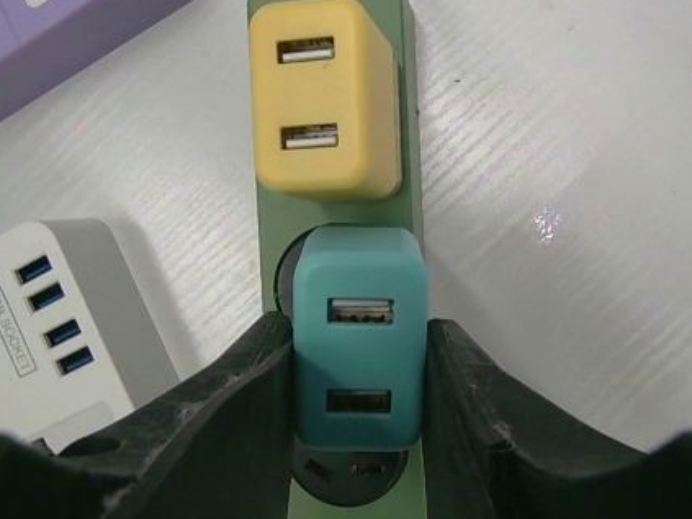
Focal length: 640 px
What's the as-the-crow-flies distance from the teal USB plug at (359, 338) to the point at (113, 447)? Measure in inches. 2.2 in.
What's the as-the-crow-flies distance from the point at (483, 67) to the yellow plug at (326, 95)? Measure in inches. 3.4 in.
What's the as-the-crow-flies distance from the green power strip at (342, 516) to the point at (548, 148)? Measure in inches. 5.0 in.
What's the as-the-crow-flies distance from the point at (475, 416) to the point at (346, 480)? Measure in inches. 4.2 in.
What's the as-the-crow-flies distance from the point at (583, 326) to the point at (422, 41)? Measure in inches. 4.0 in.
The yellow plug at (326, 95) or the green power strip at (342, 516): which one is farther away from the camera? The green power strip.
